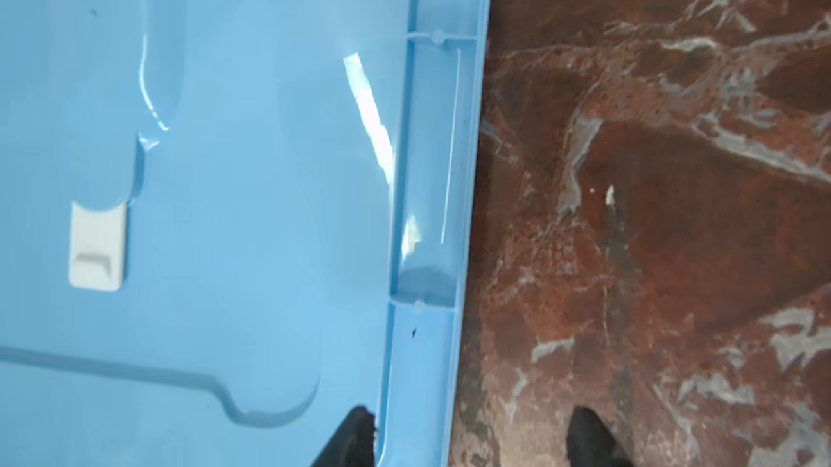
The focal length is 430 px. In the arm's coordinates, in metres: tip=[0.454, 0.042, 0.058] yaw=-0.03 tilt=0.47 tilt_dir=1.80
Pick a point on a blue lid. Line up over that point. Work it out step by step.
Blue lid: pixel (199, 92)
Going straight down, the gripper lands at: (479, 344)
Offset right in the picture ≈ -0.088 m
Offset up in the picture ≈ 0.075 m
Picture right, in the arm's axes = (cos(yaw), sin(yaw)) = (cos(-0.03), sin(-0.03)) = (1.000, -0.030)
Picture up, in the arm's axes = (-sin(yaw), cos(yaw)) = (0.030, 1.000)
Move = offset right · picture right + offset up · picture up = -0.088 · (1.000, -0.030) + 0.075 · (0.030, 1.000) = (-0.086, 0.078) m
Goal = tip + move = (0.454, 0.042) + (-0.086, 0.078) = (0.368, 0.120) m
Length of the move = √((-0.086)² + 0.078²) = 0.116 m
Already lined up (within 0.02 m)? 0.116 ≥ 0.02, so no
